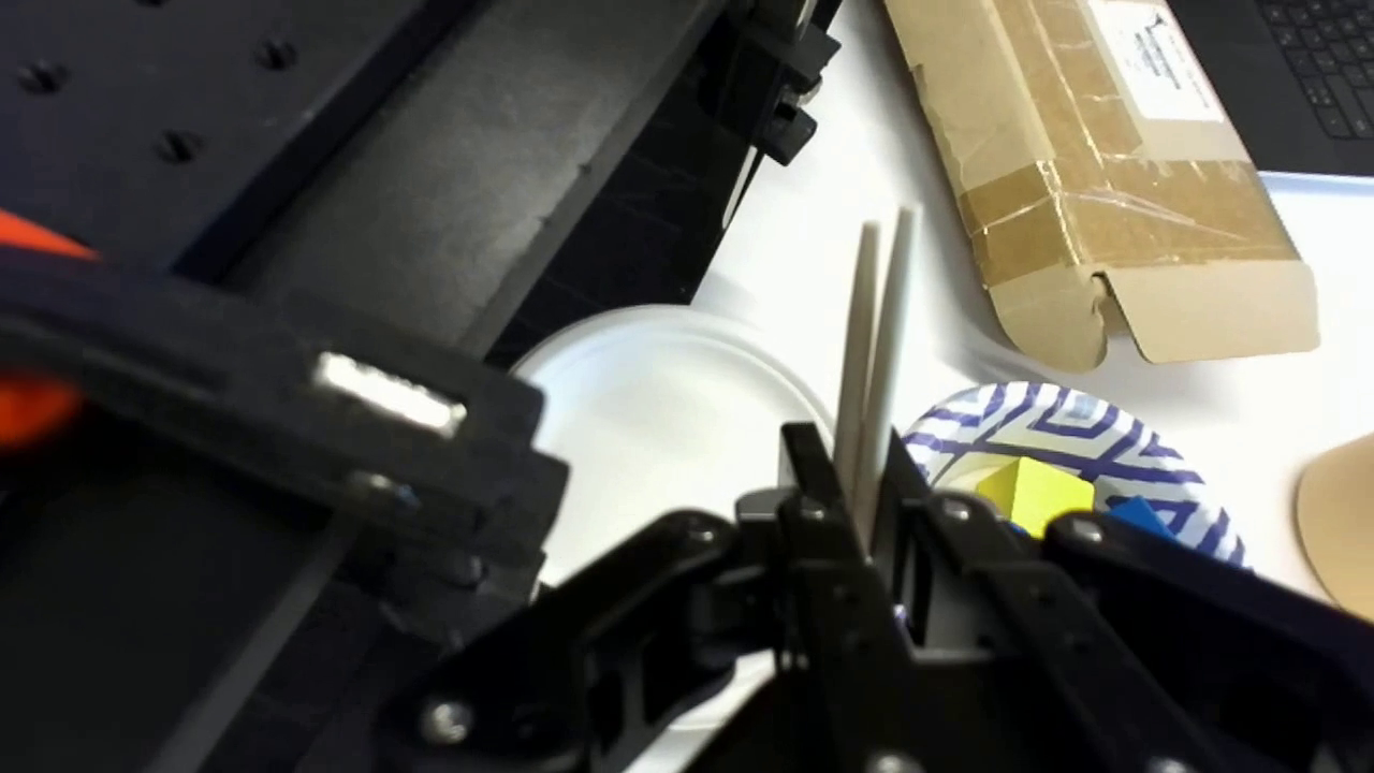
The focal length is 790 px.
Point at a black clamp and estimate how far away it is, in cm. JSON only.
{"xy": [429, 408], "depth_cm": 8.9}
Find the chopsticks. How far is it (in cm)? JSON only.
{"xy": [885, 321], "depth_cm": 14.9}
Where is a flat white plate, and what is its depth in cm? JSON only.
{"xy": [656, 418], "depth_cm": 30.0}
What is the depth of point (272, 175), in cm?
13.8
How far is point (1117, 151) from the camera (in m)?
0.350
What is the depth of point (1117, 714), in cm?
7.6
